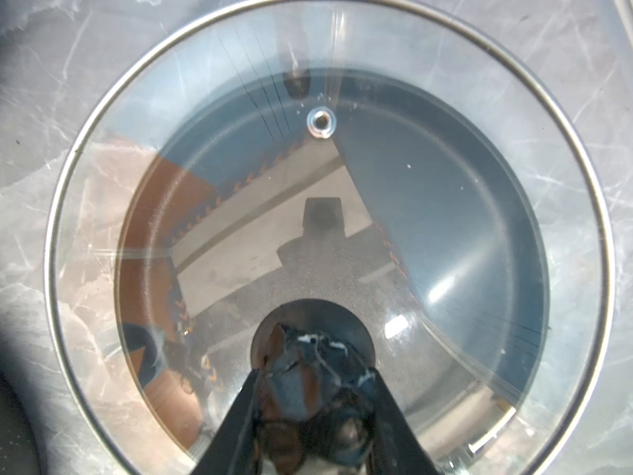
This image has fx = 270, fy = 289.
Work out whether the point at (411, 224) or the point at (17, 306) is the more distant one.
[A] the point at (17, 306)
[B] the point at (411, 224)
=> A
depth from camera for the point at (150, 124)
[A] 0.17 m
[B] 0.11 m
[C] 0.25 m
=> A
Say the depth of the point at (179, 70).
[A] 1.07 m
[B] 0.31 m
[C] 0.57 m
[D] 0.16 m
=> D
I need the actual distance from the point at (1, 31) to the point at (17, 306), not the on-screen one.
[A] 0.17 m
[B] 0.72 m
[C] 0.45 m
[D] 0.28 m
=> A
depth of the point at (54, 125)
[A] 0.17 m
[B] 0.08 m
=> A
Range to the point at (161, 147)?
[A] 0.17 m
[B] 0.09 m
=> A
How far apart are the point at (161, 147) and the point at (179, 70) in real space, point to point?
[A] 0.05 m
[B] 0.07 m
[C] 0.03 m
=> A
